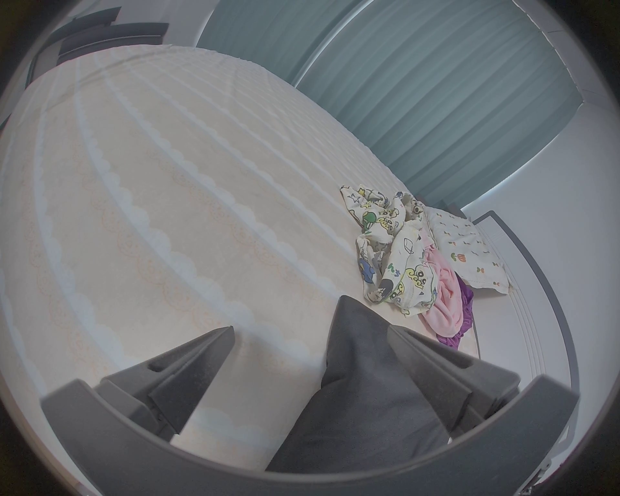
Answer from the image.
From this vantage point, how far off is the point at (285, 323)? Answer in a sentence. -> The point at (285, 323) lies at roughly 136 mm from the camera.
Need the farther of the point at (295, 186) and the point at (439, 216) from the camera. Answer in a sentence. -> Seen from the camera, of the point at (295, 186) and the point at (439, 216) the further one is the point at (439, 216).
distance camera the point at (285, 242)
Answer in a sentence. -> The distance between the lens and the point at (285, 242) is 179 mm.
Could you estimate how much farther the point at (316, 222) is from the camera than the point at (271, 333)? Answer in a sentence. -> Behind the point at (271, 333), at a greater camera distance, sits the point at (316, 222), by 103 mm.
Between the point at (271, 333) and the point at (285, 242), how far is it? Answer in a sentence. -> The real-world distance between the point at (285, 242) and the point at (271, 333) is approximately 93 mm.
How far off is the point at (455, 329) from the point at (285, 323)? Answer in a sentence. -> A straight line from the point at (285, 323) to the point at (455, 329) would be 371 mm long.
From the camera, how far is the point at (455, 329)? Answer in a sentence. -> The camera is separated from the point at (455, 329) by 264 mm.
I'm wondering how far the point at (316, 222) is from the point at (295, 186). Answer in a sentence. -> Taking depth into account, the point at (295, 186) and the point at (316, 222) are 68 mm apart.
